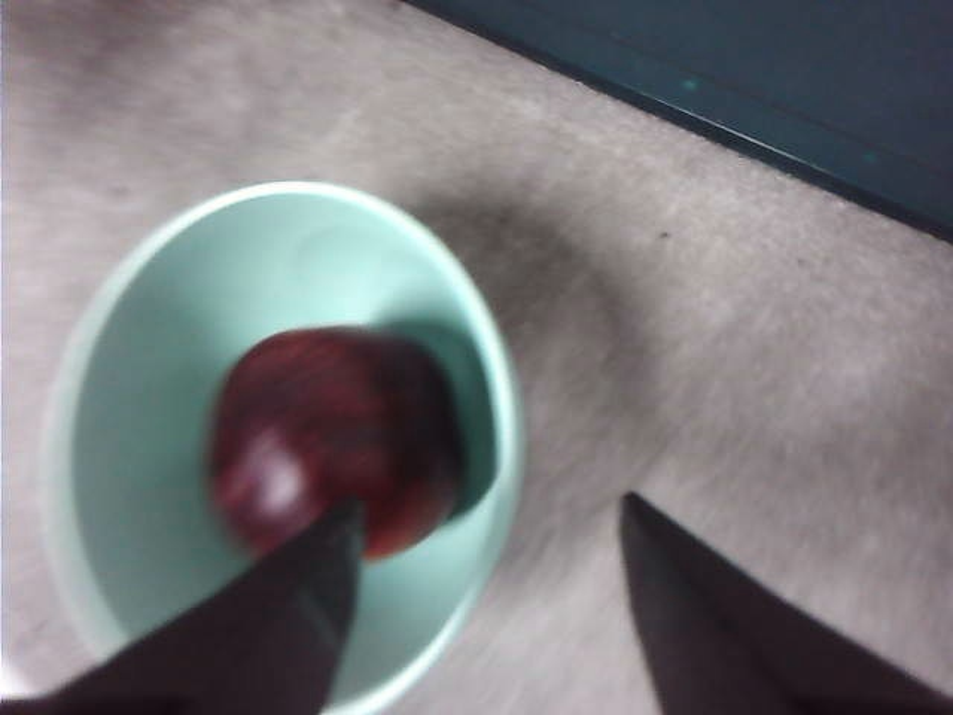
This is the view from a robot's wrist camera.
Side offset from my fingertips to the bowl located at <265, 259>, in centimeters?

6.0 cm to the left

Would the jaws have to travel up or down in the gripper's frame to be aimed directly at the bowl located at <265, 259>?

up

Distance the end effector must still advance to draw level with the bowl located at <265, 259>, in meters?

0.071 m

